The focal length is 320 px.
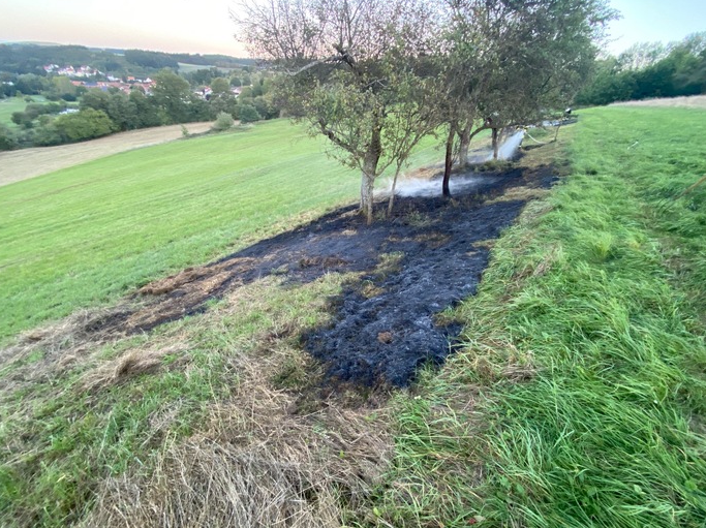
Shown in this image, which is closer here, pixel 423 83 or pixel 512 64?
pixel 423 83

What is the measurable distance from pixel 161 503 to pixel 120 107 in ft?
278

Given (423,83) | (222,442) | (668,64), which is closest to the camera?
(222,442)

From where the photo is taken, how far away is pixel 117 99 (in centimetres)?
6611

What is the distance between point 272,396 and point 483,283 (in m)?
3.49

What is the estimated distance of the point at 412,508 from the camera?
232cm

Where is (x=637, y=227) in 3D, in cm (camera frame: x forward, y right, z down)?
(595, 529, -67)

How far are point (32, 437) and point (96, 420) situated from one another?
75 centimetres

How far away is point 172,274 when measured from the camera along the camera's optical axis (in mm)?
9900

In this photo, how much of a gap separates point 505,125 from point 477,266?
1235 centimetres

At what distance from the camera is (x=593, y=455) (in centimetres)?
229

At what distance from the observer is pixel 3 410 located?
173 inches

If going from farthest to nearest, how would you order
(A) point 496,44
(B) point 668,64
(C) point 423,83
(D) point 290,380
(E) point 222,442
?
(B) point 668,64 → (A) point 496,44 → (C) point 423,83 → (D) point 290,380 → (E) point 222,442

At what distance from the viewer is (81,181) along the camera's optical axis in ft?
115

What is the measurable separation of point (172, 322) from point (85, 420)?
2847 mm

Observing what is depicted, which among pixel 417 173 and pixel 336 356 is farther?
pixel 417 173

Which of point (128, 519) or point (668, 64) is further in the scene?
point (668, 64)

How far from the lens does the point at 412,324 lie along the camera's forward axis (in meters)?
4.49

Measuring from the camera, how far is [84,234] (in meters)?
16.9

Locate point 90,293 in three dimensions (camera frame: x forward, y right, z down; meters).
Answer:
(9.35, -7.44, 0.85)

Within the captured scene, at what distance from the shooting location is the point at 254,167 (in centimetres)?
3023

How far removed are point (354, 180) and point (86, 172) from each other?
127ft

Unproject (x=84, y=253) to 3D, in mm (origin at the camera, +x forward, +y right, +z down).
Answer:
(13805, -11259, -432)
